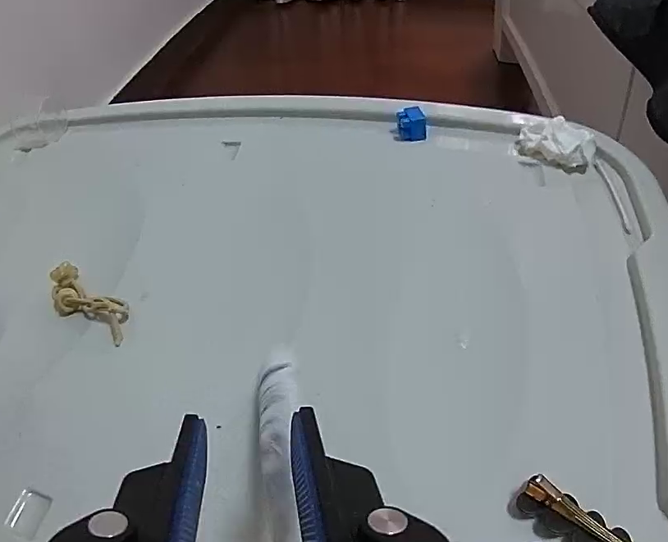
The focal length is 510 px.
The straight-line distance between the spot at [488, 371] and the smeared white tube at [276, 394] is 10cm.
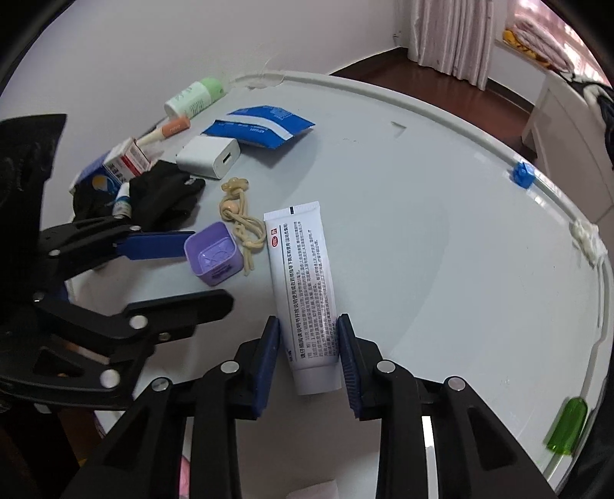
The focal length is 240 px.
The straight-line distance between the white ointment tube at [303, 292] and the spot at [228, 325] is 5cm.
